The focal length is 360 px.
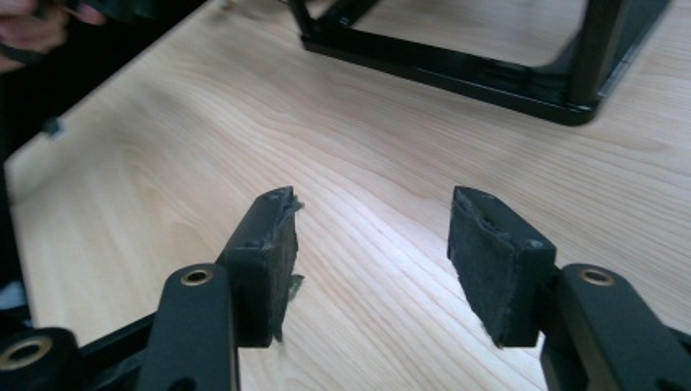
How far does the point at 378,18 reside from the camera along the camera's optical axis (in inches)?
13.46

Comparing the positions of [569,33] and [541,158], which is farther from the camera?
[569,33]

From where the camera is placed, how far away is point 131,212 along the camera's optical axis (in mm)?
306

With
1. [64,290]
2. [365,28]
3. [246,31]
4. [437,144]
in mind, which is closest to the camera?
[437,144]

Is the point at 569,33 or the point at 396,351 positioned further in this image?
the point at 569,33

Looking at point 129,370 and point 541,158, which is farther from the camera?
point 541,158

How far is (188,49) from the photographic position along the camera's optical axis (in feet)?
1.47

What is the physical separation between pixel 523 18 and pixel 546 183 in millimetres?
157

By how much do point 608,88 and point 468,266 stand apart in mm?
185

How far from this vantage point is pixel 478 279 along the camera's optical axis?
8.6 centimetres

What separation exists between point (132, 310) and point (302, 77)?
236 mm

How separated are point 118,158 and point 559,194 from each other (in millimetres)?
390

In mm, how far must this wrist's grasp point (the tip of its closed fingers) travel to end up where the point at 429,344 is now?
96

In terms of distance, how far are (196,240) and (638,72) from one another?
0.31 meters

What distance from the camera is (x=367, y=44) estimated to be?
1.007 ft

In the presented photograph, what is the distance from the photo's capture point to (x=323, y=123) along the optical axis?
287 mm

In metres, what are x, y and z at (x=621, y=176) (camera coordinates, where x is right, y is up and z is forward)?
(0.147, 0.010, 0.186)

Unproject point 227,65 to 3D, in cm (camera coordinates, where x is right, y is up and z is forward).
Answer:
(-12.9, 14.3, 39.0)

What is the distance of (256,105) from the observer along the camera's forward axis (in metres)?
0.33

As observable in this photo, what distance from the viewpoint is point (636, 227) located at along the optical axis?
171 mm

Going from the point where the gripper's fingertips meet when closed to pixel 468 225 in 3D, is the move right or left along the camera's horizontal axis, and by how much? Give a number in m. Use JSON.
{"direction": "right", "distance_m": 0.023}

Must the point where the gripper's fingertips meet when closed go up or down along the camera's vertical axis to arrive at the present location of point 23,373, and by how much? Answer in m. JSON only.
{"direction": "down", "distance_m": 0.018}

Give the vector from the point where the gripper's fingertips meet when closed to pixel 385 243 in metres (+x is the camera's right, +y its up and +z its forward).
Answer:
(0.015, -0.022, 0.098)

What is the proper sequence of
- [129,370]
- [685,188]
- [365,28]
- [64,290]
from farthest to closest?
[365,28] > [64,290] > [685,188] > [129,370]

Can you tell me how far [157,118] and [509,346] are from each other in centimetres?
40.1

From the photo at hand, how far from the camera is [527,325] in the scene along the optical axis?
0.07 meters

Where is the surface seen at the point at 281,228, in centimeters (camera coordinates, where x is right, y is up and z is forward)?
(-1.4, -0.8, 8.1)
